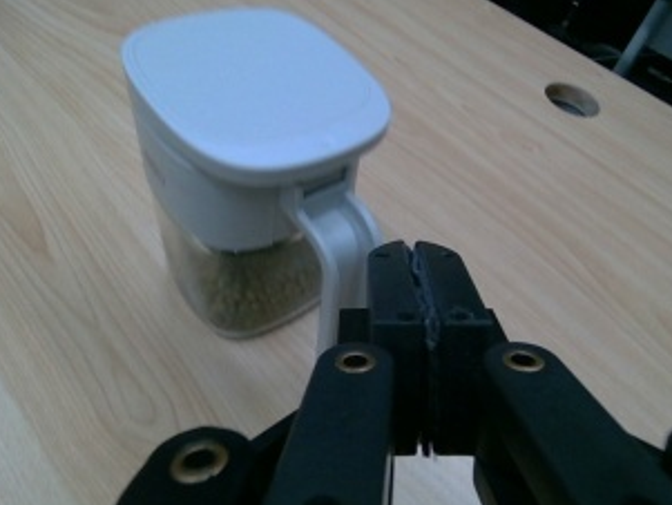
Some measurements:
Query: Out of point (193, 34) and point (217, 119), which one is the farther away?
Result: point (193, 34)
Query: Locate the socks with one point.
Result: not in the image
